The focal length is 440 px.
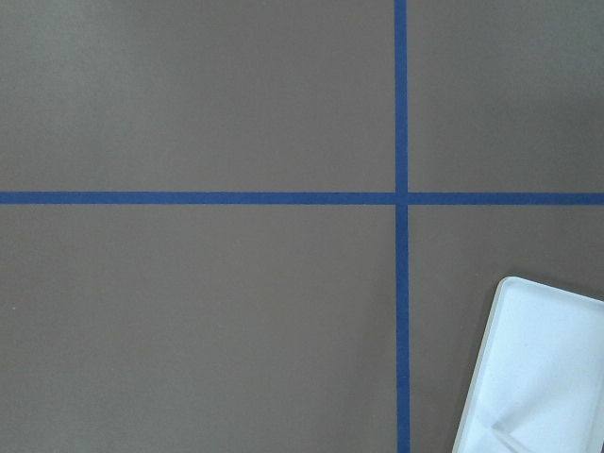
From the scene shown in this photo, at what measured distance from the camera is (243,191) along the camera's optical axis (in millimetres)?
351

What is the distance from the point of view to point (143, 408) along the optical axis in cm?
34.1

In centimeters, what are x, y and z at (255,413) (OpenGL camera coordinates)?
(-3.7, -14.3, -34.1)

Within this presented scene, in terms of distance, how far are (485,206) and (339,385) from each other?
0.18m

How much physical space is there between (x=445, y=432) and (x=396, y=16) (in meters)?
0.33

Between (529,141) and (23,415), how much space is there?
0.46 metres

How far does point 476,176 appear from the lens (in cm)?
35.0

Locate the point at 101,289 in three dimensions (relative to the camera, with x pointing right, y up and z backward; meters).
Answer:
(-0.159, -0.048, -0.347)

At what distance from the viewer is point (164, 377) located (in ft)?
1.12

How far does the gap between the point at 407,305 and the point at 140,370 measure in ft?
0.71

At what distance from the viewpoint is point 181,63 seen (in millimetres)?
358

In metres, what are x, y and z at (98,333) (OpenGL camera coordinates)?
(-0.160, -0.082, -0.345)

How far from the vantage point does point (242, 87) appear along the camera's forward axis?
356mm

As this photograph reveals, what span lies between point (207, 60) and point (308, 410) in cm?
29.0

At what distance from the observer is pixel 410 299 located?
0.34 m

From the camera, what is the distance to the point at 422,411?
1.115ft

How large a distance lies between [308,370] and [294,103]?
0.21 metres

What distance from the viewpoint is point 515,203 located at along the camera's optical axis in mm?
349
